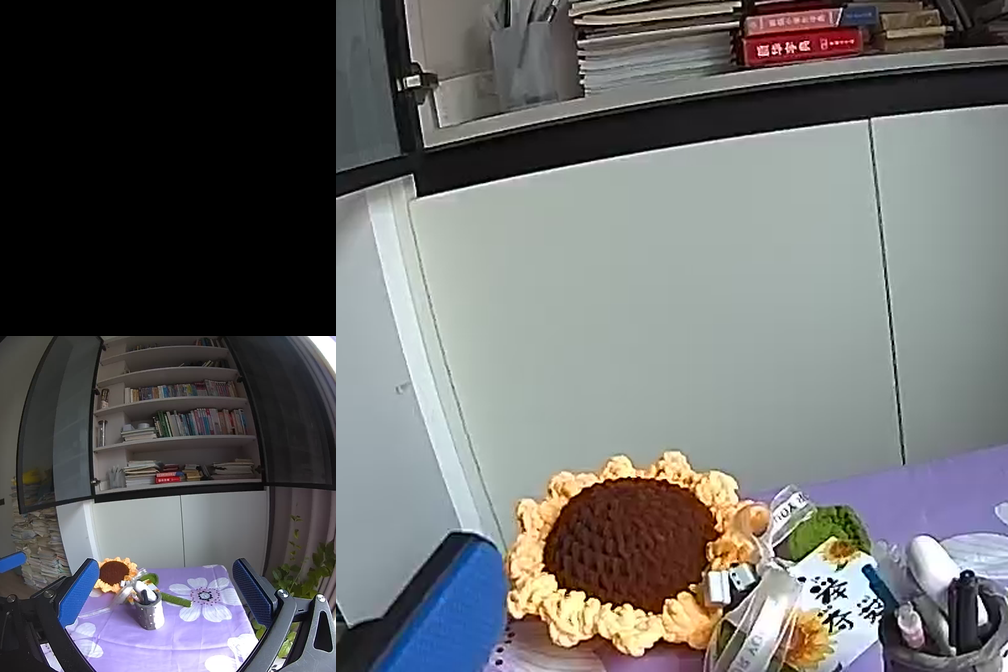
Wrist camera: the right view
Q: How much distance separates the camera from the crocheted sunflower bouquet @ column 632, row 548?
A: 52.1cm
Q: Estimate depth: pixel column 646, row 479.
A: 58.9cm
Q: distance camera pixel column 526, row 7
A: 79.1cm
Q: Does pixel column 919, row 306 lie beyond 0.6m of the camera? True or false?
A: true
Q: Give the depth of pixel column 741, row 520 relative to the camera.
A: 55.2cm
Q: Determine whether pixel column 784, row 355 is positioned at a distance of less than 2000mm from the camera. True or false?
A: true
